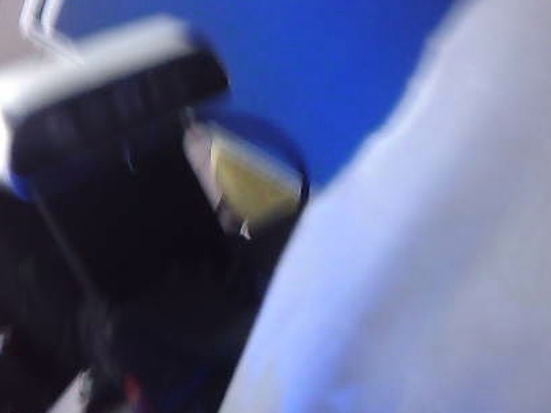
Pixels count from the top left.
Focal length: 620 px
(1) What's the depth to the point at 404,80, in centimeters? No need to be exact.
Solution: 44 centimeters
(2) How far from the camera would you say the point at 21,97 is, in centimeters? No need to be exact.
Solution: 16 centimeters
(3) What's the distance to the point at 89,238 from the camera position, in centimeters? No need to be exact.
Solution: 18 centimeters
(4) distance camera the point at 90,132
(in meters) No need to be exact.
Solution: 0.17 meters
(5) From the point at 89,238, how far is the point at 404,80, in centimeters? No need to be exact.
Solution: 31 centimeters
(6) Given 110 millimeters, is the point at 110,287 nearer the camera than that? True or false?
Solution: False
